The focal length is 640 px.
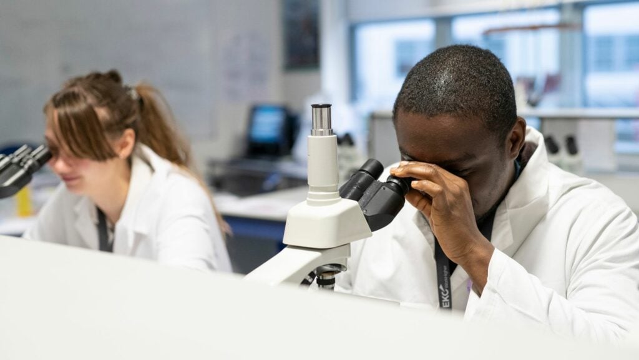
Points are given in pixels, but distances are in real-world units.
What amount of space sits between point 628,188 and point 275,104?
3831 mm

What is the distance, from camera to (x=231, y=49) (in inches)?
217

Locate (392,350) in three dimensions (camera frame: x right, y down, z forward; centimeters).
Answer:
(4, 9, 34)

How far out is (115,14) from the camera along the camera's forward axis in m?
4.64

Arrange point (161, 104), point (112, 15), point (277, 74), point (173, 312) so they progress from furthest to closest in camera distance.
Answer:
point (277, 74)
point (112, 15)
point (161, 104)
point (173, 312)

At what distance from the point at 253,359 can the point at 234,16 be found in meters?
5.41

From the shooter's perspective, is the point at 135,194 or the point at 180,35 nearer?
the point at 135,194

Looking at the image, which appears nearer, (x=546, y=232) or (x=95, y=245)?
(x=546, y=232)

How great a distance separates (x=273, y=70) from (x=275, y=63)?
71mm

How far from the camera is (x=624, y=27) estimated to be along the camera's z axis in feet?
15.2

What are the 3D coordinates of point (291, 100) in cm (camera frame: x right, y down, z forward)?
(-26, -75, 600)

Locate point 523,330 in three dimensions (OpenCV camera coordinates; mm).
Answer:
(107, 79, 336)

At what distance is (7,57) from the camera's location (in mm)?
4039

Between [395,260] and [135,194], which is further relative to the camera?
[135,194]

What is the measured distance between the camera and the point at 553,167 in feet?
3.94

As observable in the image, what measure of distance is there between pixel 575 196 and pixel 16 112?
3.86 metres

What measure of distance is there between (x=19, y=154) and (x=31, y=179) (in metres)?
0.07

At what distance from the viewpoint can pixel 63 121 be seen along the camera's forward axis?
1.74 m

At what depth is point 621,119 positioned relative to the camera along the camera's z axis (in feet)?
7.93

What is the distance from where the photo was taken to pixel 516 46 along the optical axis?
5039 mm

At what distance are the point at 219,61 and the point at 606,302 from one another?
476 cm

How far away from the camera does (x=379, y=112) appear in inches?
105

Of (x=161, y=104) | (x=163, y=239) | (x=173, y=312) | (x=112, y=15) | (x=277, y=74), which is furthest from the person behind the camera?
(x=277, y=74)
